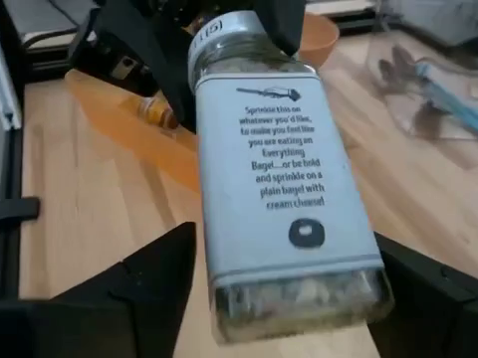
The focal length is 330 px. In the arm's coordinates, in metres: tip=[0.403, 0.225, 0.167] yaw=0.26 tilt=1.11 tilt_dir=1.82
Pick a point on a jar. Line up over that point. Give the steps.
Jar: pixel (298, 282)
Where the gripper would land: (271, 236)
Offset right in the image ≈ 0.001 m
Offset up in the image ≈ -0.029 m
Image right, in the arm's axes = (cos(yaw), sin(yaw)) = (cos(0.26), sin(0.26)) = (0.966, 0.257)
Image up, in the arm's axes = (-sin(yaw), cos(yaw)) = (-0.257, 0.966)
Move = offset right × image right + offset up × image up = 0.001 × (0.966, 0.257) + (-0.029) × (-0.257, 0.966) = (0.008, -0.028) m
New position = tip + move = (0.403, 0.225) + (0.008, -0.028) = (0.411, 0.197) m
Distance to move = √(0.008² + (-0.028)²) = 0.029 m
Lined up before the move (within 0.02 m)? 0.029 ≥ 0.02, so no
